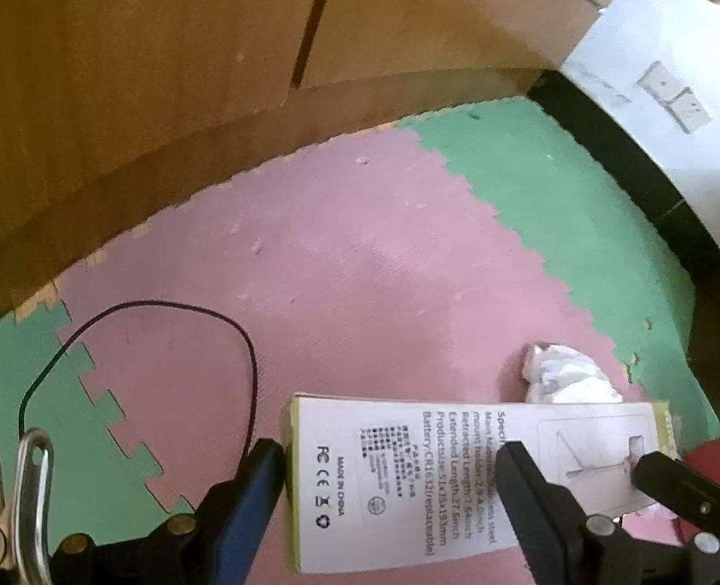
Please give distance of the spot at pixel x=426, y=580 from the spot at pixel x=105, y=495. Measure in inches. Number only.

11.8

How far are the spot at pixel x=249, y=130 and the spot at pixel x=405, y=113 from each other? Measure in inches. Number only.

12.2

In this picture, how far from the camera is the spot at pixel x=249, y=130? Measure in inches. Number only.

15.9

Less than 10 inches between the lens and the spot at pixel x=621, y=450? (Y/N)

Y

Camera-to-spot at pixel x=426, y=580 range? Measure in inches. Number only.

11.3

Can you tell how much farther the camera is from the spot at pixel x=405, y=113 than from the spot at pixel x=177, y=451? Measure in inches. Number only.

12.7

